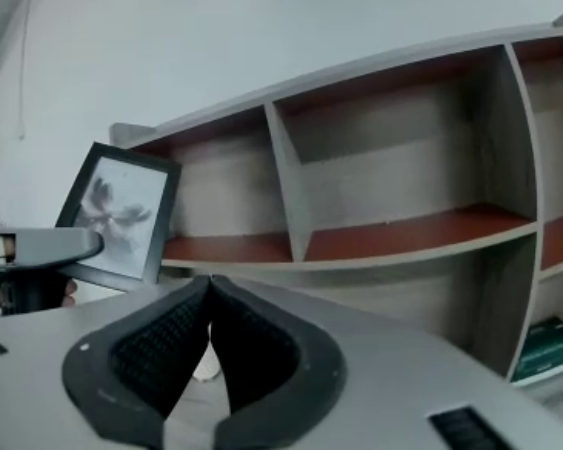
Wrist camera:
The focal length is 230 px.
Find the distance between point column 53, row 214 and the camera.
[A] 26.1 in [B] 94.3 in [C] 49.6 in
A
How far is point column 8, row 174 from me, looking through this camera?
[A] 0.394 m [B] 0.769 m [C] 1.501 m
B
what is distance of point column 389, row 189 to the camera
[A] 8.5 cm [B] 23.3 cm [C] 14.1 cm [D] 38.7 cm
D
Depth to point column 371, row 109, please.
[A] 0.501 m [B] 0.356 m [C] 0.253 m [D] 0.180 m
B
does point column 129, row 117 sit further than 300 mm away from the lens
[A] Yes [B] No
A
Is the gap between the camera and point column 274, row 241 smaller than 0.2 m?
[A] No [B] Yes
A
